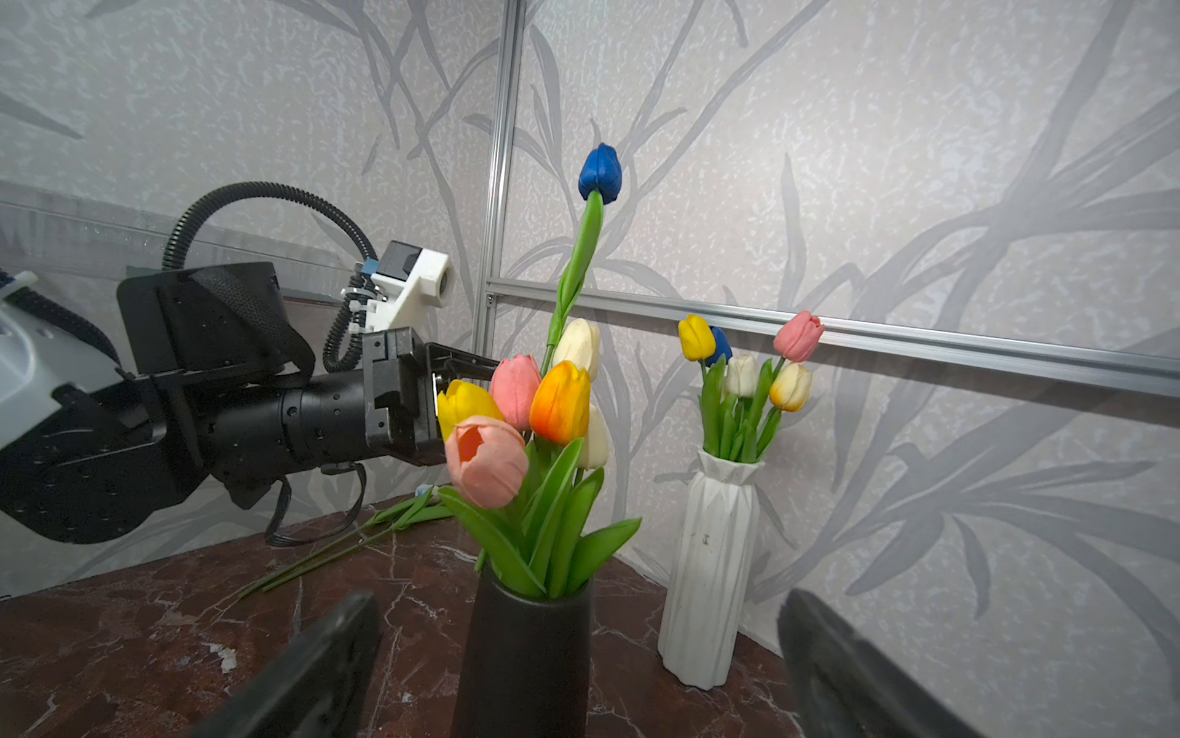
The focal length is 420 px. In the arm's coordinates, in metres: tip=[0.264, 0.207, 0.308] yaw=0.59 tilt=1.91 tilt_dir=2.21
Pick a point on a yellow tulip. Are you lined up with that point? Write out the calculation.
Yellow tulip: at (464, 401)
Going straight down, the gripper lands: below the picture
Offset right in the picture ≈ -0.057 m
Offset up in the picture ≈ 0.120 m
Picture right, in the arm's axes = (cos(yaw), sin(yaw)) = (cos(0.59), sin(0.59)) = (0.831, 0.556)
Picture up, in the arm's axes = (-sin(yaw), cos(yaw)) = (-0.556, 0.831)
Move = offset right × picture right + offset up × picture up = -0.057 × (0.831, 0.556) + 0.120 × (-0.556, 0.831) = (-0.114, 0.068) m
Goal = tip + move = (0.264, 0.207) + (-0.114, 0.068) = (0.150, 0.275) m
Length of the move = √((-0.114)² + 0.068²) = 0.133 m
Lined up (within 0.02 m)? 0.133 ≥ 0.02, so no
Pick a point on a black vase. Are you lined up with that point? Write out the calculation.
Black vase: at (526, 654)
Going straight down, the gripper lands: below the picture
Offset right in the picture ≈ -0.010 m
Offset up in the picture ≈ 0.125 m
Picture right, in the arm's axes = (cos(yaw), sin(yaw)) = (cos(0.59), sin(0.59)) = (0.831, 0.556)
Picture up, in the arm's axes = (-sin(yaw), cos(yaw)) = (-0.556, 0.831)
Move = offset right × picture right + offset up × picture up = -0.010 × (0.831, 0.556) + 0.125 × (-0.556, 0.831) = (-0.078, 0.098) m
Goal = tip + move = (0.264, 0.207) + (-0.078, 0.098) = (0.186, 0.305) m
Length of the move = √((-0.078)² + 0.098²) = 0.125 m
Lined up (within 0.02 m)? 0.125 ≥ 0.02, so no
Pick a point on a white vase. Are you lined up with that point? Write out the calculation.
White vase: at (707, 588)
Going straight down, the gripper lands: below the picture
Offset right in the picture ≈ 0.169 m
Offset up in the picture ≈ 0.322 m
Picture right, in the arm's axes = (cos(yaw), sin(yaw)) = (cos(0.59), sin(0.59)) = (0.831, 0.556)
Picture up, in the arm's axes = (-sin(yaw), cos(yaw)) = (-0.556, 0.831)
Move = offset right × picture right + offset up × picture up = 0.169 × (0.831, 0.556) + 0.322 × (-0.556, 0.831) = (-0.039, 0.362) m
Goal = tip + move = (0.264, 0.207) + (-0.039, 0.362) = (0.225, 0.569) m
Length of the move = √((-0.039)² + 0.362²) = 0.364 m
Lined up (within 0.02 m)? 0.364 ≥ 0.02, so no
